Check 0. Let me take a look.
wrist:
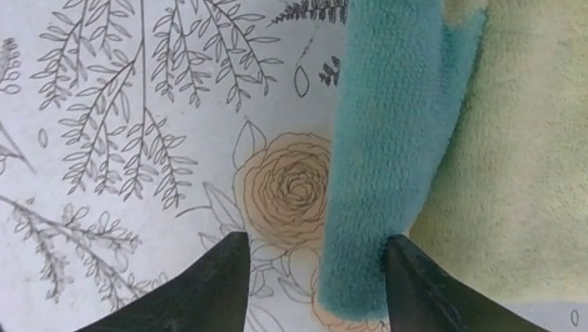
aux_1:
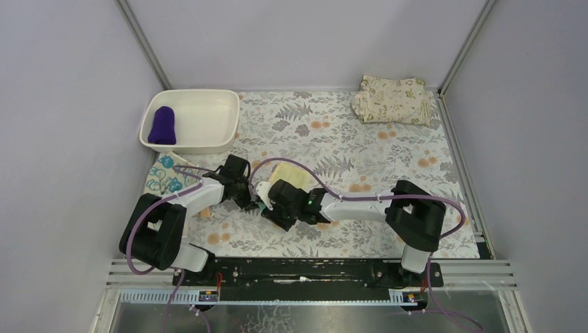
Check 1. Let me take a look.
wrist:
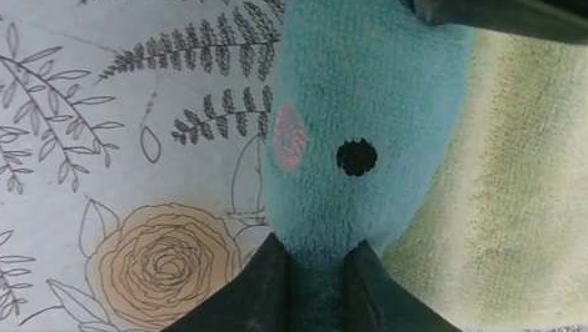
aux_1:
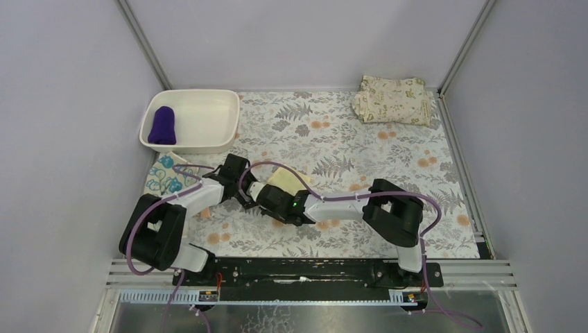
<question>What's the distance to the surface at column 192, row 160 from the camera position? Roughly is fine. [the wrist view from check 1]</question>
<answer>Approx. 145 mm</answer>
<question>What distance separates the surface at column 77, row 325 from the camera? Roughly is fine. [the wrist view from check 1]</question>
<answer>Approx. 149 mm</answer>
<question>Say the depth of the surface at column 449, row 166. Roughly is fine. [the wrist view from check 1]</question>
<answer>Approx. 152 mm</answer>
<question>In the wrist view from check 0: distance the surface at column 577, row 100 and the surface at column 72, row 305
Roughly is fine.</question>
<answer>Approx. 176 mm</answer>
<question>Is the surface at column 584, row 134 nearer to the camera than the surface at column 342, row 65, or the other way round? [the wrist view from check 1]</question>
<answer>The surface at column 342, row 65</answer>
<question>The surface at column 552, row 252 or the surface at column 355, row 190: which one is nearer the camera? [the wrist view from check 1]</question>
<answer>The surface at column 355, row 190</answer>
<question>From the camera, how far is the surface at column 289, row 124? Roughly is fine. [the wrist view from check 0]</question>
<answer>Approx. 175 mm</answer>
